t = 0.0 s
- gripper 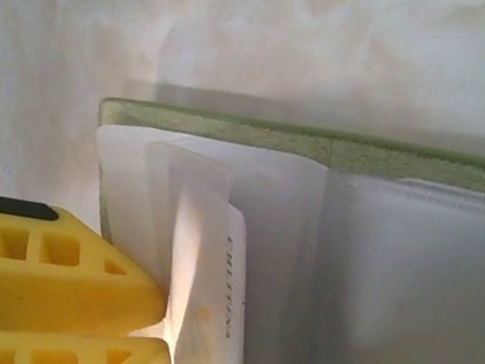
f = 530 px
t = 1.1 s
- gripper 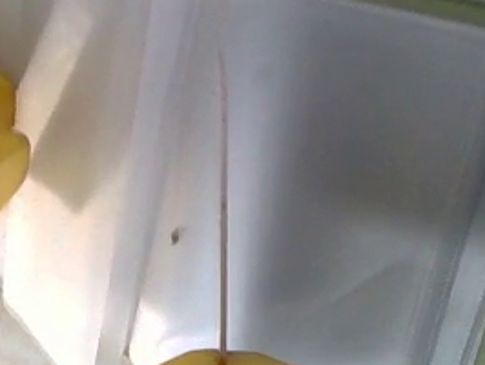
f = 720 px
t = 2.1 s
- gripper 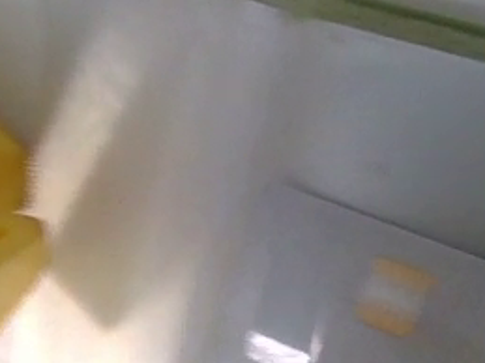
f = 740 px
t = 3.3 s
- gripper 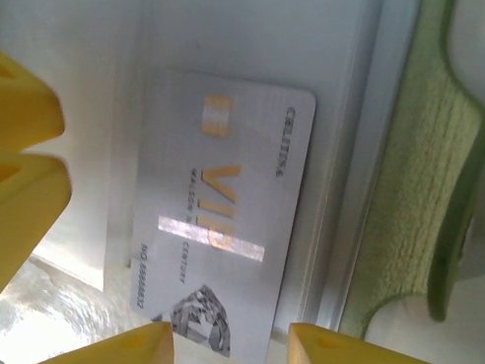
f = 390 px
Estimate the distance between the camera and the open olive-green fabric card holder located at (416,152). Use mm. 95
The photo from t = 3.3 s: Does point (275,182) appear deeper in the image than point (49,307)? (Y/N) N
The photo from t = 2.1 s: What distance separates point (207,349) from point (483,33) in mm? 71
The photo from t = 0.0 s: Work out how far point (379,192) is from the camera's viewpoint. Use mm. 95
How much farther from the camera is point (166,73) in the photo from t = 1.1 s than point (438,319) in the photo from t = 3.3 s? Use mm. 61
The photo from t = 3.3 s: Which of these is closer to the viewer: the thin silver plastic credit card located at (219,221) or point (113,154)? thin silver plastic credit card located at (219,221)
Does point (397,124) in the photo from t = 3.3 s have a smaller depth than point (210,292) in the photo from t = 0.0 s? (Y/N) Y
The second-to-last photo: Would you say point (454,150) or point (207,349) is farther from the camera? point (207,349)
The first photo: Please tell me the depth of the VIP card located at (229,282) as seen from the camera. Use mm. 111
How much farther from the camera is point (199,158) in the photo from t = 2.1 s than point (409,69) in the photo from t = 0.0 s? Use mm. 37
